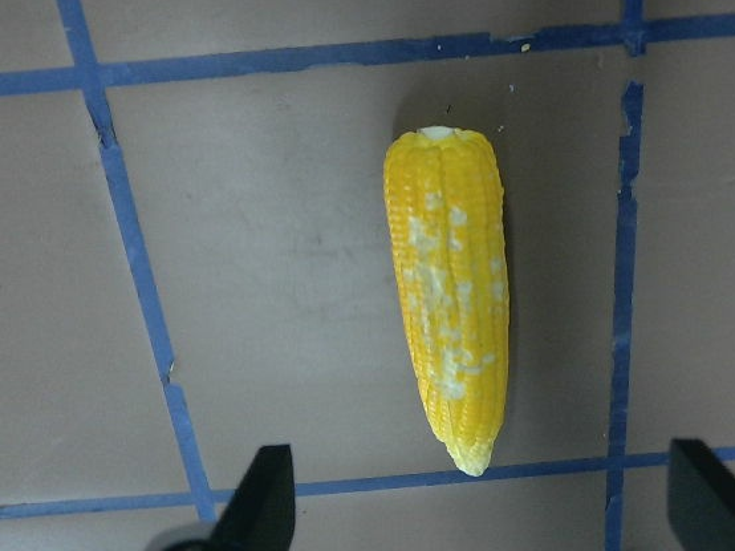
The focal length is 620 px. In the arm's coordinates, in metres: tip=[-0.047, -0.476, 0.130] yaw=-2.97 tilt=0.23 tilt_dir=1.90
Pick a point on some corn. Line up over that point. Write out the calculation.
Corn: pixel (443, 193)
Going straight down, the gripper lands at: (446, 268)
Error right in the picture ~ -0.001 m
Error up in the picture ~ 0.037 m
Picture right, in the arm's axes = (cos(yaw), sin(yaw)) = (cos(-2.97), sin(-2.97)) = (-0.985, -0.171)
Picture up, in the arm's axes = (-sin(yaw), cos(yaw)) = (0.171, -0.985)
Move = error right * picture right + error up * picture up = -0.001 * (-0.985, -0.171) + 0.037 * (0.171, -0.985) = (0.007, -0.036) m
Target = tip + move = (-0.047, -0.476) + (0.007, -0.036) = (-0.040, -0.512) m
Length of the move = sqrt(0.007**2 + (-0.036)**2) = 0.037 m
Lined up before the move (within 0.02 m)? 0.037 >= 0.02, so no
